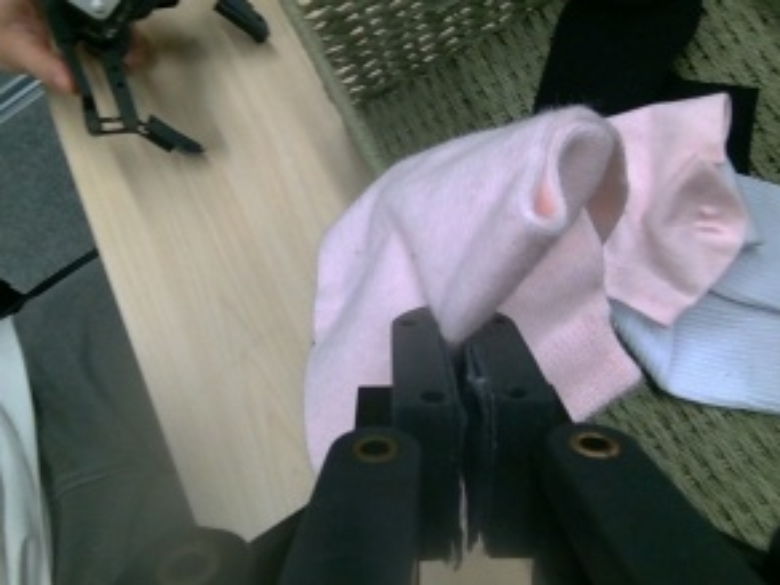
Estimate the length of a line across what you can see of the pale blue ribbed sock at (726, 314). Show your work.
Physical size ≈ 12.3 cm
Endpoints: (705, 401), (759, 181)
Size in the image = √((759 − 705)² + (401 − 181)²) = 227 px
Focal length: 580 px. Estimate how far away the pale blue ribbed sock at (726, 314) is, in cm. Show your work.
Depth = focal length × physical size / size in the image = 580 × 12.3 / 227 = 31.4 cm
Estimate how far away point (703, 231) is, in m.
0.28
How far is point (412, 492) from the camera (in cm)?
6.4
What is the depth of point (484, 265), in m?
0.10
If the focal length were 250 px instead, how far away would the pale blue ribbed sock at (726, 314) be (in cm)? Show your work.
Depth = focal length × physical size / size in the image = 250 × 12.3 / 227 = 13.5 cm
